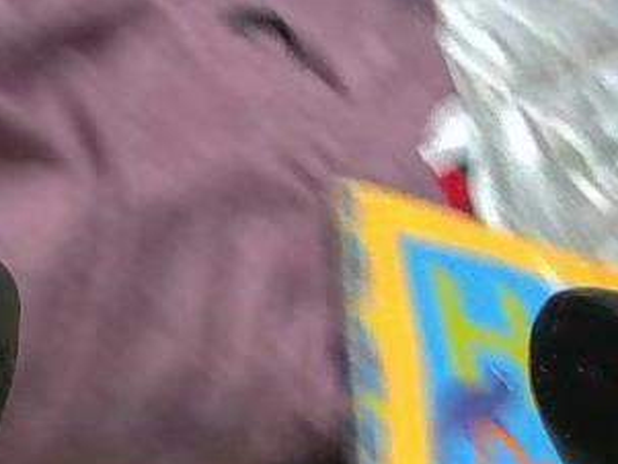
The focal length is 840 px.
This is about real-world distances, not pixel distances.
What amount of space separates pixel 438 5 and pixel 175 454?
1.302 feet

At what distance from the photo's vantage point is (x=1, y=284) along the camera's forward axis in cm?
9.3

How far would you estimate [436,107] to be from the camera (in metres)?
0.368

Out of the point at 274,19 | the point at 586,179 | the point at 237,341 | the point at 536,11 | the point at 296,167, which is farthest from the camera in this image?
the point at 536,11

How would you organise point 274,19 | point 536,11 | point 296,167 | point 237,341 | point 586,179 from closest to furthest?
1. point 237,341
2. point 296,167
3. point 274,19
4. point 586,179
5. point 536,11

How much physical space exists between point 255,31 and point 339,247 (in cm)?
14.7

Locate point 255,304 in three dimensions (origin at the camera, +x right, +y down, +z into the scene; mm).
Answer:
(-15, 20, 227)

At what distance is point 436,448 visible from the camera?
231 millimetres

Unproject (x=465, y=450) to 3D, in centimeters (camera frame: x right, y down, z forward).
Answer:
(4.3, 6.1, 23.5)

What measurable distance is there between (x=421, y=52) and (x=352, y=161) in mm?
133

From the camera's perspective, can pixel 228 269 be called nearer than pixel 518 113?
Yes

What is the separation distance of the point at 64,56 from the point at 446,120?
0.189m

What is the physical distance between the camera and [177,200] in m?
0.216

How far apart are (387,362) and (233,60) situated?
0.133 meters

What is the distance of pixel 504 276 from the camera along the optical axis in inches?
11.37

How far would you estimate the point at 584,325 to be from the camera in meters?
0.094

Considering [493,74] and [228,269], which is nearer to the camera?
[228,269]

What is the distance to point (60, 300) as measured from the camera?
0.184 m

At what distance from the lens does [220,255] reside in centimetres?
22.3

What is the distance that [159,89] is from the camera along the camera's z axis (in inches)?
9.91

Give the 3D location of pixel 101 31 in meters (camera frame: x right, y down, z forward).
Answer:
(-0.061, -0.059, 0.243)

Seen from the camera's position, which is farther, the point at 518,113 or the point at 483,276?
the point at 518,113

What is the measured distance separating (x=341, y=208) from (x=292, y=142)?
28 millimetres
